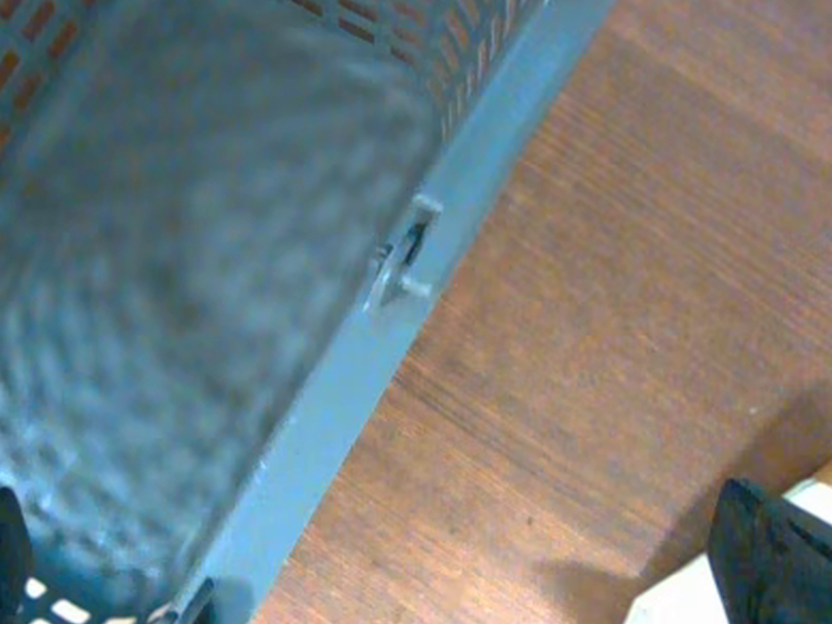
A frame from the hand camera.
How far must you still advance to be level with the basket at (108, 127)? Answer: ~35.1 centimetres
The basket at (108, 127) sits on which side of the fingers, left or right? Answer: left
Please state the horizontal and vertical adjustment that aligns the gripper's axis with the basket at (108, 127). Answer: 16.5 centimetres to the left, 3.2 centimetres down
